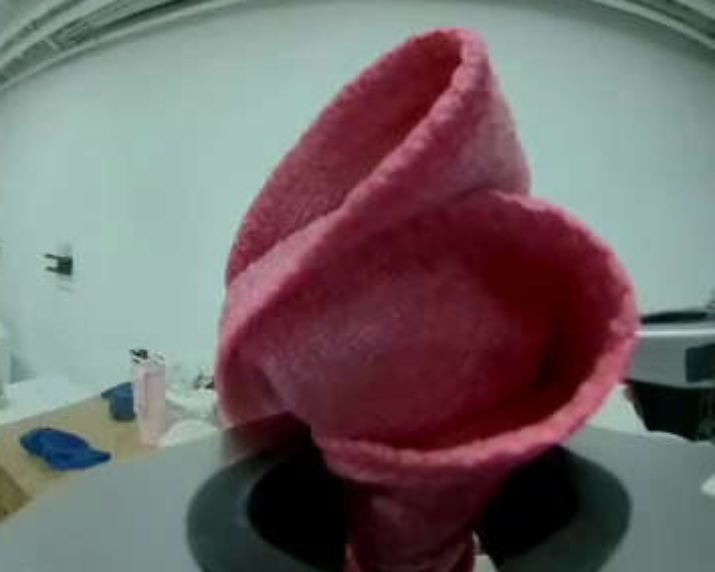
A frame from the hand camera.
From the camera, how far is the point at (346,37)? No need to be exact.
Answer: I'd estimate 117 centimetres.
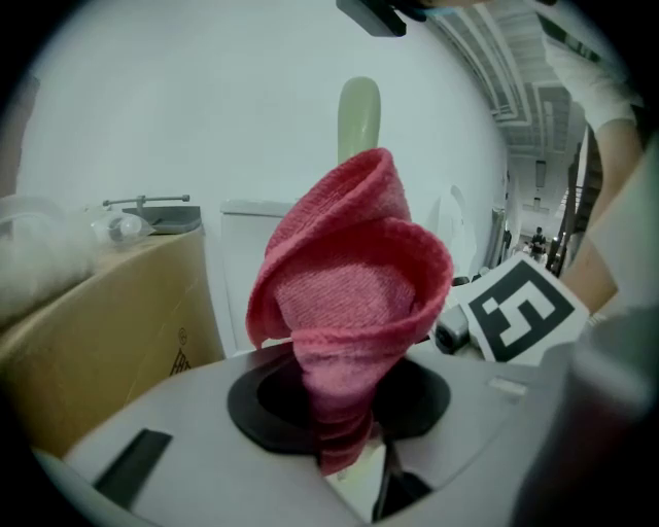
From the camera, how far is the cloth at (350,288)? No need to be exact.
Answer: I'd estimate 7 centimetres.
